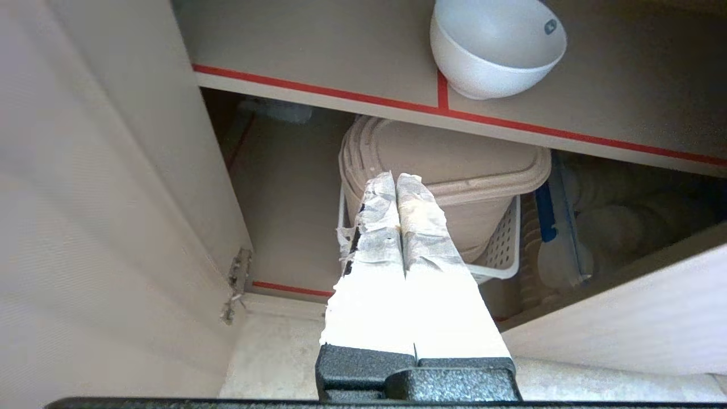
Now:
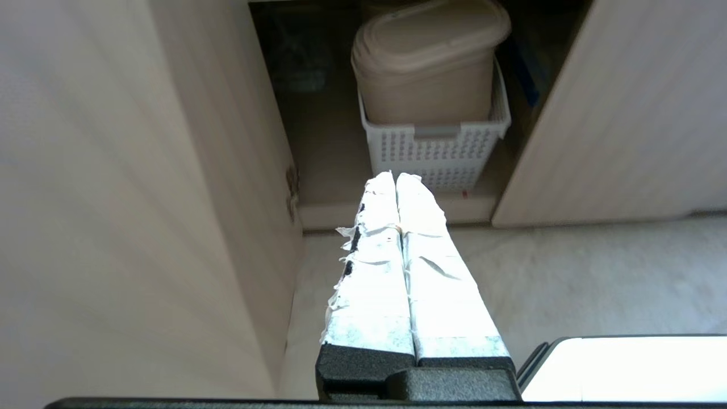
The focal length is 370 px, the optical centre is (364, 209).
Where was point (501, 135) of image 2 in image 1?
[501, 279]
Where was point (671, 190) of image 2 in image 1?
[669, 363]
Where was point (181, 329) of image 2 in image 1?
out of view
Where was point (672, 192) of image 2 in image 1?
[669, 364]
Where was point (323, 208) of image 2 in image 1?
[274, 300]
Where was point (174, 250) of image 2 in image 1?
out of view
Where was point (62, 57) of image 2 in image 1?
out of view
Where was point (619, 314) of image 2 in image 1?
out of view
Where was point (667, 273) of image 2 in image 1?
out of view
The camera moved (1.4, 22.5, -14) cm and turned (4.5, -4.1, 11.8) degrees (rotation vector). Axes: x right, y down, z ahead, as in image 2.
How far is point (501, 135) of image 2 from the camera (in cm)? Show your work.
Same point in image 1: (501, 279)
Lens distortion: small
Corrected for the turn = (501, 279) rotated by (-4.5, 4.1, -11.8) degrees = (549, 278)
Shift in y = 278 - 135 = 143 px
Pixels from centre = 278 - 209 = 69 px
Depth = (focal length · move down - pixels from centre · move ahead) / shift = (370 · 22.5 - 69 · (-14)) / 143 = (8325 - (-966)) / 143 = 9291 / 143 = 65.0 cm
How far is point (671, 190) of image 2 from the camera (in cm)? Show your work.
Same point in image 1: (669, 363)
Lens distortion: small
Corrected for the turn = (669, 363) rotated by (-4.5, 4.1, -11.8) degrees = (759, 334)
Shift in y = 334 - 190 = 144 px
Pixels from centre = 334 - 209 = 125 px
Depth = (focal length · move down - pixels from centre · move ahead) / shift = (370 · 22.5 - 125 · (-14)) / 144 = (8325 - (-1750)) / 144 = 10075 / 144 = 70.0 cm
